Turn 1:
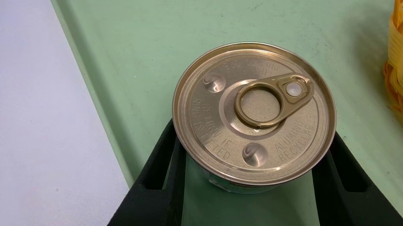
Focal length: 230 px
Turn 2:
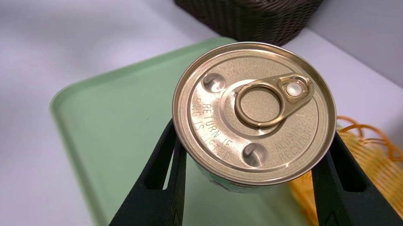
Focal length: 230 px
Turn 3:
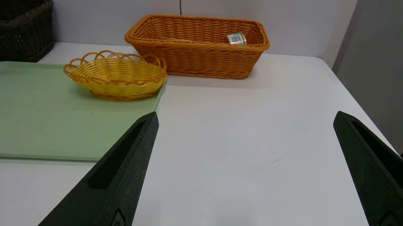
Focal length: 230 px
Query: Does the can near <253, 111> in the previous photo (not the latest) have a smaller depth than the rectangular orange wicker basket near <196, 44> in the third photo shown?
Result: yes
